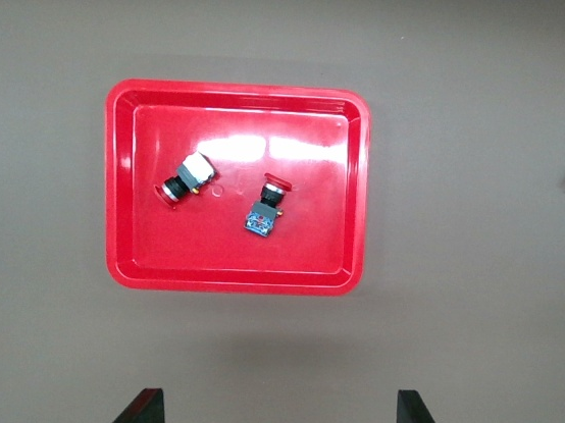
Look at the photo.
I need the width of the red tray. Report lengths in mm. No need to be exact. 333 mm
What's the straight distance from the red tray seen at (315, 245) over to the red buttons seen at (187, 178)? Report lengths in mm. No need to be exact. 189 mm
